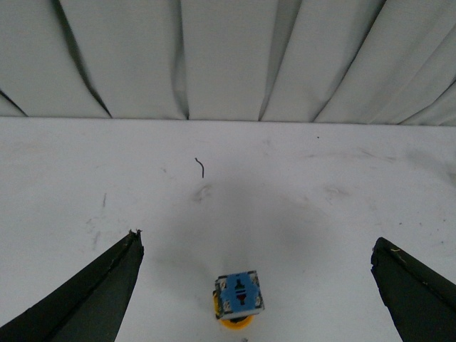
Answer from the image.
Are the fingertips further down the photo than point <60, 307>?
No.
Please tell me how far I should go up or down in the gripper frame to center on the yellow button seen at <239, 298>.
Down by 12.5 cm.
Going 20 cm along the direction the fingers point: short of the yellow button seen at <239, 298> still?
No.
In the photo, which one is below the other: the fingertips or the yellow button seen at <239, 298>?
The yellow button seen at <239, 298>.
